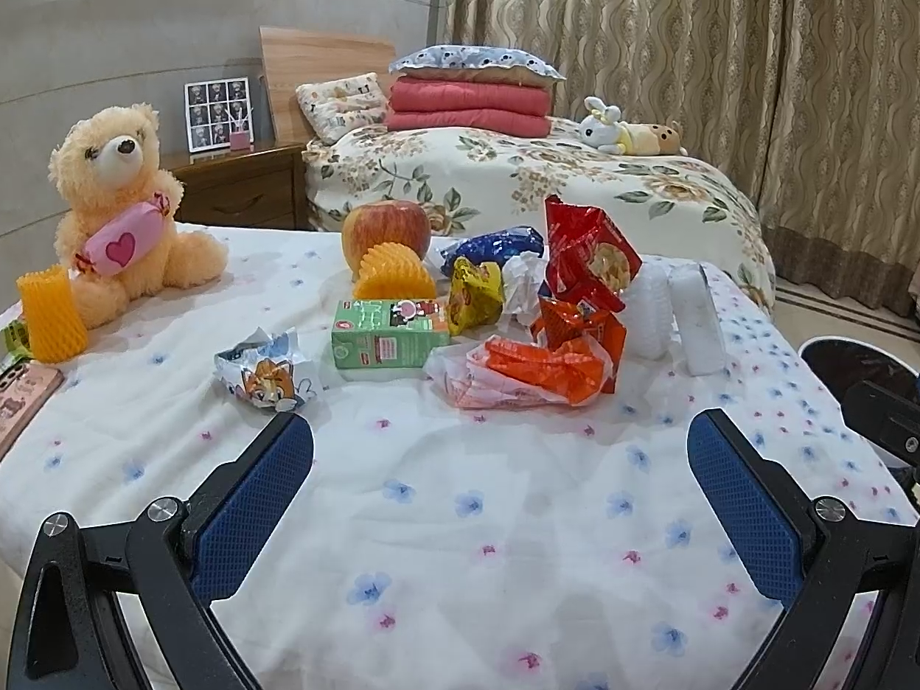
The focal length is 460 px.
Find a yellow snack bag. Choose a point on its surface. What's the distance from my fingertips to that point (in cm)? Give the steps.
Where the fingertips would meet: at (496, 402), depth ≈ 13.1 cm
Yellow snack bag: at (475, 286), depth ≈ 36.7 cm
Ahead = object depth − fingertip depth = 36.7 − 13.1 = 23.6 cm
Right of the fingertips ≈ -1.7 cm
Down from the fingertips ≈ -3.2 cm
Straight-line distance = √(ahead² + right² + down²) = √(23.6² + (-1.7)² + (-3.2)²) = 23.9 cm
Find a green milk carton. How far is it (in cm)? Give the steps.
Location: (369, 332)
Opposite edges: (332, 334), (449, 334)
Apparent span = 449 − 332 = 117 px
True span ≈ 8.2 cm
Depth = focal length × true span ÷ apparent span = 460 × 8.2 ÷ 117 = 32.2 cm
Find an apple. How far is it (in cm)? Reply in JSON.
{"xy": [377, 222], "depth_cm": 41.3}
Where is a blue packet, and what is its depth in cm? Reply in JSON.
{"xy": [500, 246], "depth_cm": 45.2}
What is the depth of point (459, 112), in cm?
143.0
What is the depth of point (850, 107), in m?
1.474
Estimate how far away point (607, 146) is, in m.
1.400
